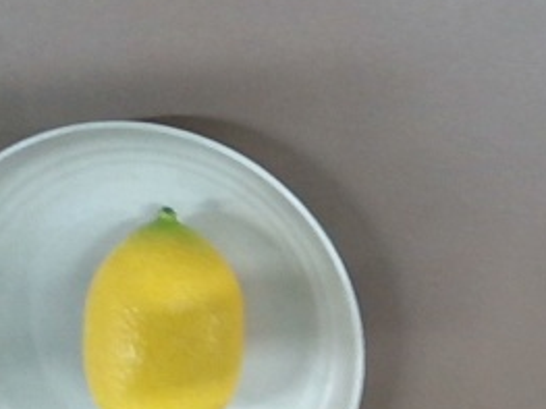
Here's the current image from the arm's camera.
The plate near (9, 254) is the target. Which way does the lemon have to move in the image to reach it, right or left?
left

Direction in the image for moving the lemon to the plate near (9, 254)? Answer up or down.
up

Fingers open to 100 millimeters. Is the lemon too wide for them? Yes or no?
no

